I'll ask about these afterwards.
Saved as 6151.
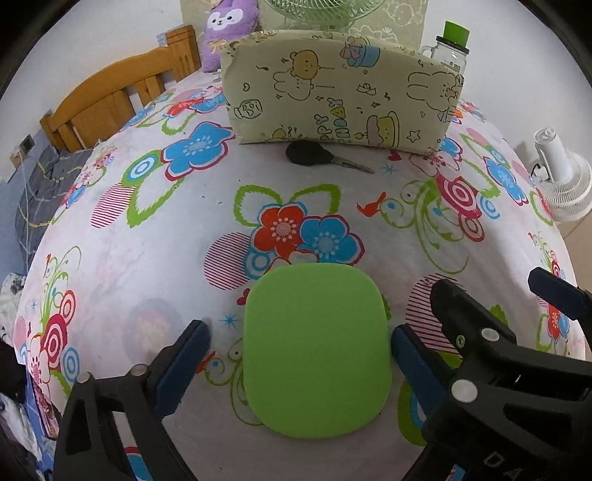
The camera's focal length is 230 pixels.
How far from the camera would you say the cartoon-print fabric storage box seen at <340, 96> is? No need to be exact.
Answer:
140 millimeters
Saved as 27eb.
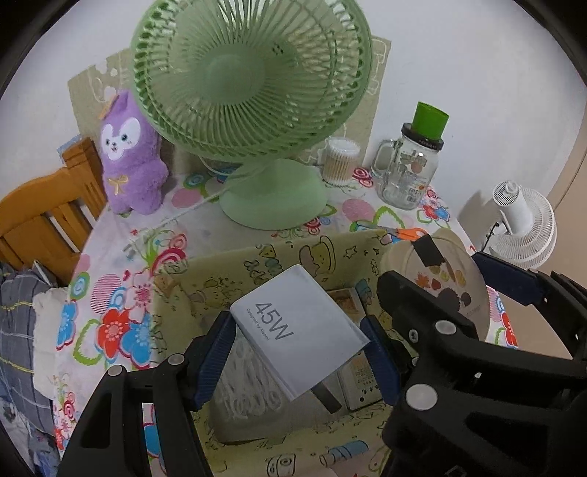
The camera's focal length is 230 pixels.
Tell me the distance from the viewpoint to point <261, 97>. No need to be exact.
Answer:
137 millimeters
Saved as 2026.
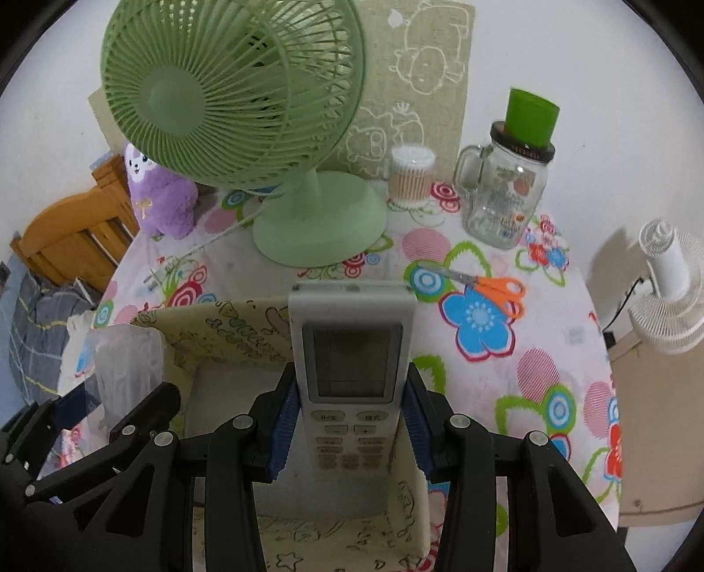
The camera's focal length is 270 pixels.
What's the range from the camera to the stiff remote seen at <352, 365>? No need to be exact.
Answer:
100 millimeters
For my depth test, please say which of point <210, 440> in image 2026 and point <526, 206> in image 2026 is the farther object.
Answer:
point <526, 206> in image 2026
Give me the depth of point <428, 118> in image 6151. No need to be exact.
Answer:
146 millimeters
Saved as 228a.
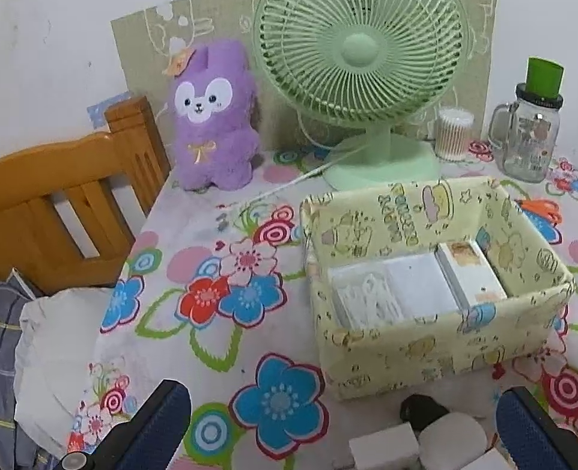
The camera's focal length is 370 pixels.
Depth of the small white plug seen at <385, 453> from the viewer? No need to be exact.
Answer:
208 millimeters
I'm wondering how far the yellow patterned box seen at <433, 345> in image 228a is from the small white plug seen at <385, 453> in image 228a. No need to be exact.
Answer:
81 millimeters
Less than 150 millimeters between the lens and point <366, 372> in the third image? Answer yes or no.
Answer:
yes
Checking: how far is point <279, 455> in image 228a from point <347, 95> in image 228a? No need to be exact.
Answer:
337 millimeters
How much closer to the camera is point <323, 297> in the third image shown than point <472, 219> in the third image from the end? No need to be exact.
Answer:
575 millimeters
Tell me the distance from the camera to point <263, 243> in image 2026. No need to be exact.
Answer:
312 millimeters
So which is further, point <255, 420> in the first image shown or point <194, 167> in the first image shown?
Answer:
point <194, 167> in the first image shown
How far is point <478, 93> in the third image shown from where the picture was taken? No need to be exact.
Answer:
249 millimeters
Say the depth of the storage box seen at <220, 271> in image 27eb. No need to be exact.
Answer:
167 millimeters
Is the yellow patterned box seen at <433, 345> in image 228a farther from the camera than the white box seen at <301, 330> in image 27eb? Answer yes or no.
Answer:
yes
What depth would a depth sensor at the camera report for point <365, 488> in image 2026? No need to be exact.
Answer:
169 millimeters
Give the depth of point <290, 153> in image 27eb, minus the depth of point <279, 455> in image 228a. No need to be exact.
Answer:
-34 millimeters
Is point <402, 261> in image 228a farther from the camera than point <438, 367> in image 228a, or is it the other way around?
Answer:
point <402, 261> in image 228a
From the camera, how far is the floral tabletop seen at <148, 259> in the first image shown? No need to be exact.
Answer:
133 millimeters
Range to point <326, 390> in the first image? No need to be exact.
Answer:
93 millimeters
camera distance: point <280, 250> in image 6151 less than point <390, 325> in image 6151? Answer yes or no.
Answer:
no
